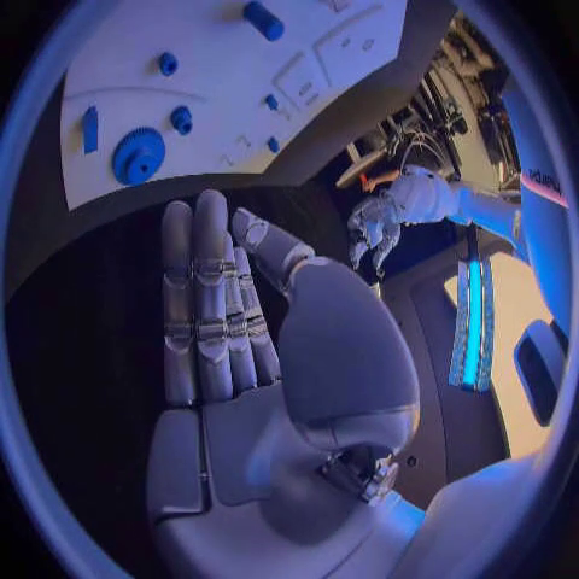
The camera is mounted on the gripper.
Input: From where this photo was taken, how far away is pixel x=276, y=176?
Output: 48.0 centimeters
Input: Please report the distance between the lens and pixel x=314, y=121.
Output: 28.7 centimeters
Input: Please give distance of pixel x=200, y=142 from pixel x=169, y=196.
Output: 10.0 centimeters
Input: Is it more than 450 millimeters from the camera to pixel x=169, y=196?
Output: no
